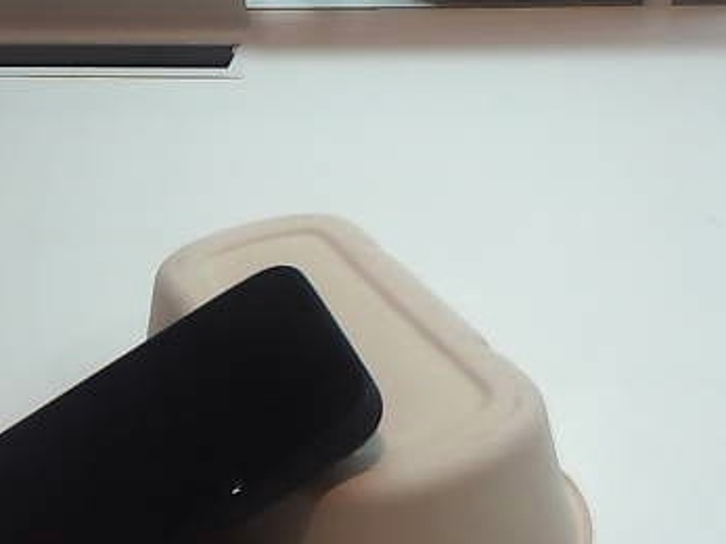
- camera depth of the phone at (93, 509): 249 millimetres
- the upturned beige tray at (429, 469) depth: 243 millimetres
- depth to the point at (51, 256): 447 millimetres
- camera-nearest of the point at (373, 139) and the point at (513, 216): the point at (513, 216)
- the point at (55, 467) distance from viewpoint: 266 millimetres
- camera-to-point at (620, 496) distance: 307 millimetres
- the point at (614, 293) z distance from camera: 410 millimetres
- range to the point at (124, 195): 498 millimetres
